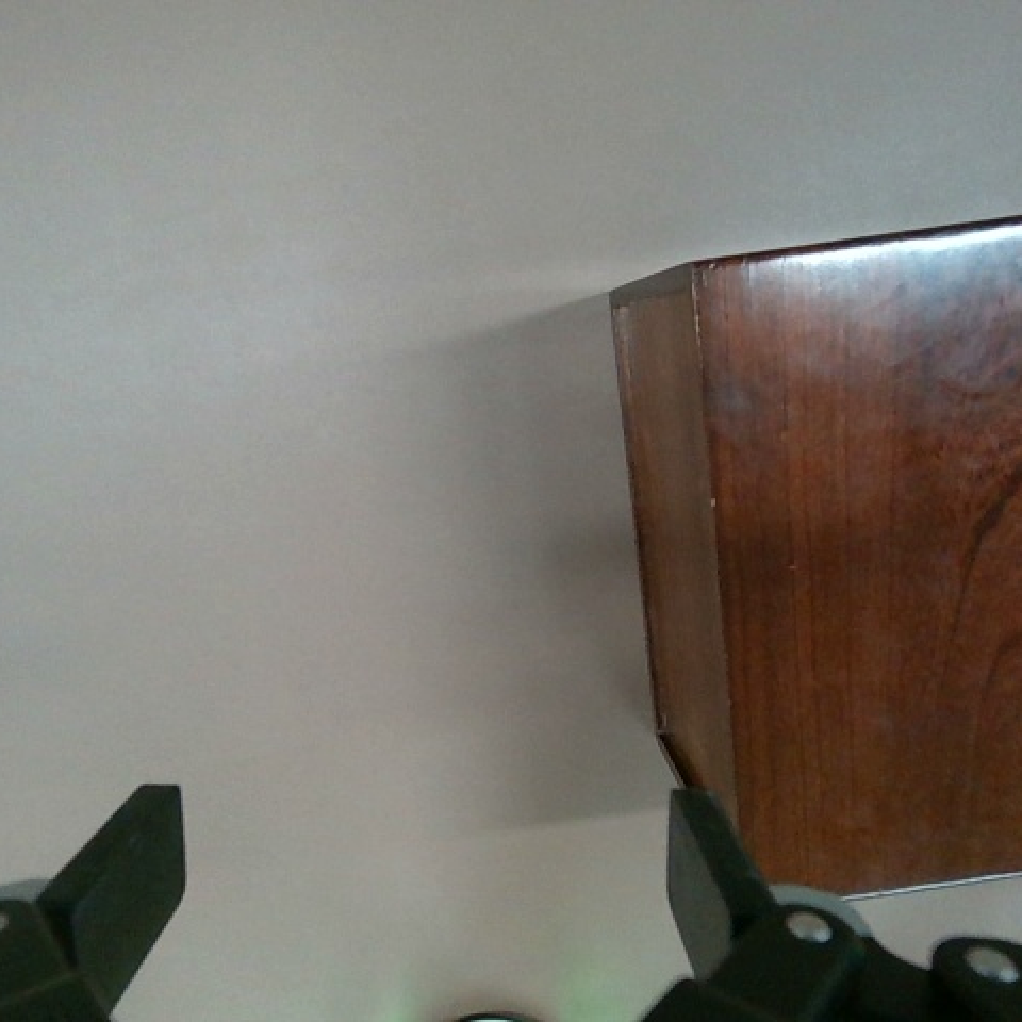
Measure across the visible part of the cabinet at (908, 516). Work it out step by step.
Physical span ~ 33.6 cm
Endpoints: (879, 240), (947, 877)
Span in the image = sqrt((947 - 879)**2 + (877 - 240)**2) = 641 px
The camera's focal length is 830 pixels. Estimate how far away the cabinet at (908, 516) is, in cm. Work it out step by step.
Depth = focal length * physical span / span in the image = 830 * 33.6 / 641 = 43.5 cm
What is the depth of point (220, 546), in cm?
61.6
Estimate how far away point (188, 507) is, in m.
0.610
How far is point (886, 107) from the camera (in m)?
0.562
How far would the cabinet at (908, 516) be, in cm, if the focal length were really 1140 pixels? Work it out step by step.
Depth = focal length * physical span / span in the image = 1140 * 33.6 / 641 = 59.8 cm
